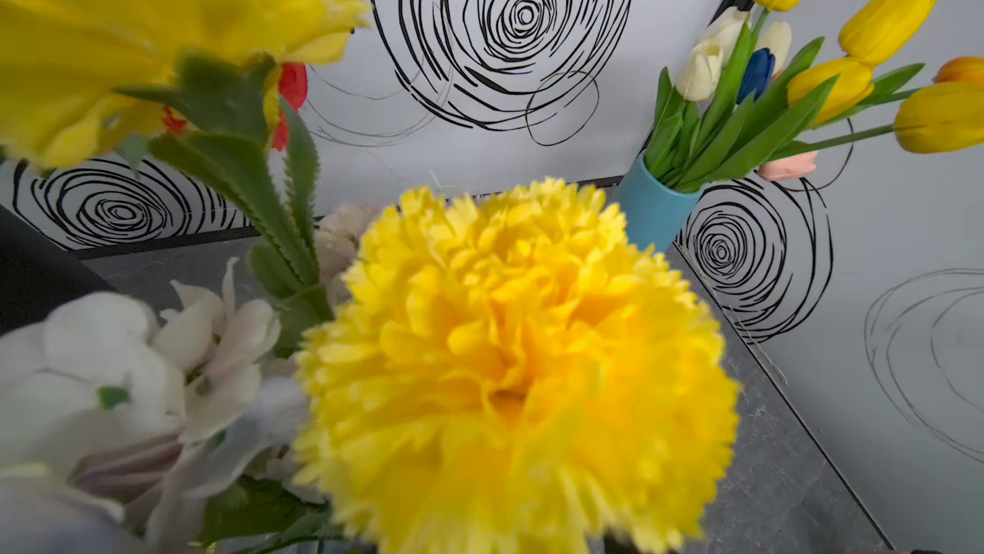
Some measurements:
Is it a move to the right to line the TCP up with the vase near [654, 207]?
yes
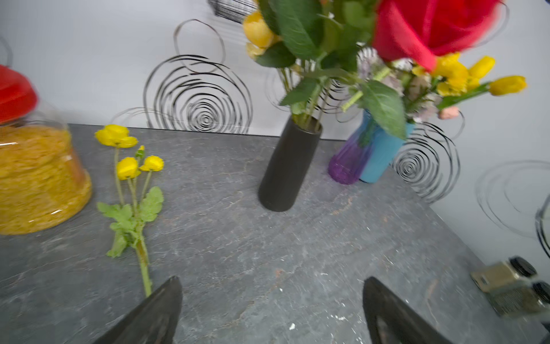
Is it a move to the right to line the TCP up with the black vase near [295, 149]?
yes
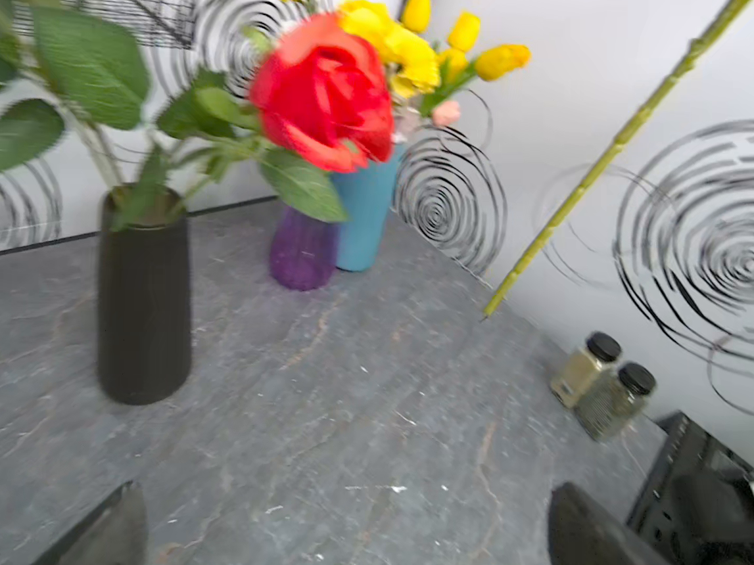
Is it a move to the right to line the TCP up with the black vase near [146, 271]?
no
